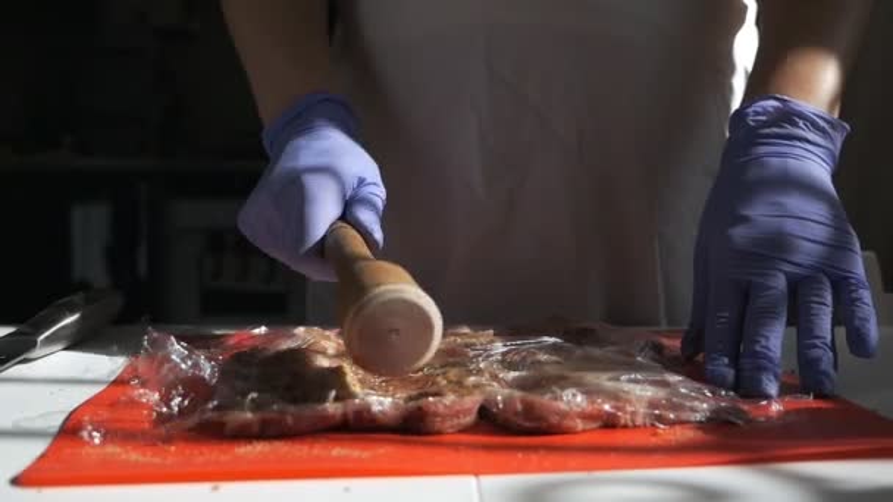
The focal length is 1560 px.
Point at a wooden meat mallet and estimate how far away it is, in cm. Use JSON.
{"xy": [381, 307], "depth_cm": 96.8}
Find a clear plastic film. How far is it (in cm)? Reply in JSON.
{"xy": [428, 395], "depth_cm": 103.2}
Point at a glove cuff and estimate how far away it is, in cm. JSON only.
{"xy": [786, 131], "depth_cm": 123.4}
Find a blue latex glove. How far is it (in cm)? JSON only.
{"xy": [779, 254], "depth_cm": 115.6}
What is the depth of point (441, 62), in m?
1.431
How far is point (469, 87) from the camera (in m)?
1.422
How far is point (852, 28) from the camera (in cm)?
129.1
